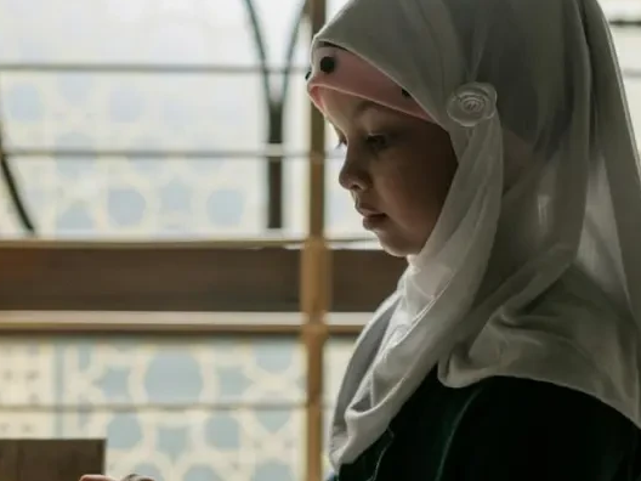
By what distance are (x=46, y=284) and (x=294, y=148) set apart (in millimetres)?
562

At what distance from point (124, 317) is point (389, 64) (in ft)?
4.17

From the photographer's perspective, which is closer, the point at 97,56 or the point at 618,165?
the point at 618,165

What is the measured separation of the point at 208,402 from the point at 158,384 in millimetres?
109

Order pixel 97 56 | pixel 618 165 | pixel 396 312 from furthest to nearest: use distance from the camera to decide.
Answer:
pixel 97 56
pixel 396 312
pixel 618 165

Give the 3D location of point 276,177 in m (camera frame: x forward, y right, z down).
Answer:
(2.04, -0.09, -0.12)

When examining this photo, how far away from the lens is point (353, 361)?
104 centimetres

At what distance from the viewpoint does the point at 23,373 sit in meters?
2.00

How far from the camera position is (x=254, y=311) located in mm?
2052

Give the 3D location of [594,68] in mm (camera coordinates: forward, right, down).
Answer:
(866, 227, -143)

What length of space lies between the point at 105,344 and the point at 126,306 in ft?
0.29

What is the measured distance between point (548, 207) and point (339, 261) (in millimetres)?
1213

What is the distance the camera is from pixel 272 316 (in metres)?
1.99

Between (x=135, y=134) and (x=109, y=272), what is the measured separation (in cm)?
28

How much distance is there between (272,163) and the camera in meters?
2.03

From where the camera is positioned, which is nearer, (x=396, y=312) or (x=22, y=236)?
(x=396, y=312)

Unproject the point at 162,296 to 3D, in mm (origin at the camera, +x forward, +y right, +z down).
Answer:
(2040, -319, 114)

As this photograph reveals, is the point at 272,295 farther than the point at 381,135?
Yes

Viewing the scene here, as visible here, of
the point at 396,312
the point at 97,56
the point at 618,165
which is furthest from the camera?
the point at 97,56

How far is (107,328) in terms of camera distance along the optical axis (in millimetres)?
1973

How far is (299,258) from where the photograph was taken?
206 cm

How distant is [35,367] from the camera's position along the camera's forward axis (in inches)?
79.0

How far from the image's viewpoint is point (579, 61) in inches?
33.3
